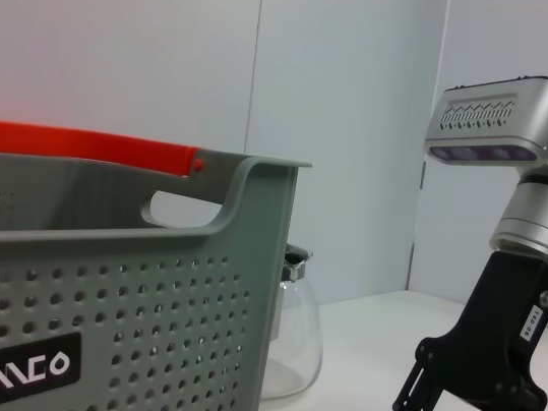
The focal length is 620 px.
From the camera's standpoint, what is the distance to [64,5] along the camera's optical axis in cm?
51.1

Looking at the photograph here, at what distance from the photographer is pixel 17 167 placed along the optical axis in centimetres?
48.3

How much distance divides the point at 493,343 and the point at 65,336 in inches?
9.00

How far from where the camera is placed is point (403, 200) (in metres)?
0.939

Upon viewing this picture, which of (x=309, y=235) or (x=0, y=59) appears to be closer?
(x=0, y=59)

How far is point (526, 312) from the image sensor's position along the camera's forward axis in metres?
0.346

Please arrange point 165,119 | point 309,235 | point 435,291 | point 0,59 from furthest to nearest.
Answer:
point 435,291 → point 309,235 → point 165,119 → point 0,59

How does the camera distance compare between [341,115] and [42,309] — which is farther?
[341,115]

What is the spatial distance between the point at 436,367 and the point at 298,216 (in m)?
0.413

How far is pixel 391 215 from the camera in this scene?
92.1cm

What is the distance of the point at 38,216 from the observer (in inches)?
19.64

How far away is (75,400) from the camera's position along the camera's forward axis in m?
0.264

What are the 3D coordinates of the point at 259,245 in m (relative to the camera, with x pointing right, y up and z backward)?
(-0.008, -0.022, -0.338)

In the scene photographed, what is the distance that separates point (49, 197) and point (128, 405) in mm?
263

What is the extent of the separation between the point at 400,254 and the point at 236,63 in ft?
1.462

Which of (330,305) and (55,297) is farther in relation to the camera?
(330,305)

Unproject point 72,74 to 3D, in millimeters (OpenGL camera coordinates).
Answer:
(-169, 110, -525)

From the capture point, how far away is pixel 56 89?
517 millimetres

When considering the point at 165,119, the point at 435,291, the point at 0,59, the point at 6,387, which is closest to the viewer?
the point at 6,387

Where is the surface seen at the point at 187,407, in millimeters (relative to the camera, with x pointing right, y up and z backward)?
(-44, -102, -316)

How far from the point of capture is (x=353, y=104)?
0.810 metres

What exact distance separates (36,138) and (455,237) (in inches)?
25.59

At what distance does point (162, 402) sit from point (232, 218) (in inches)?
3.73
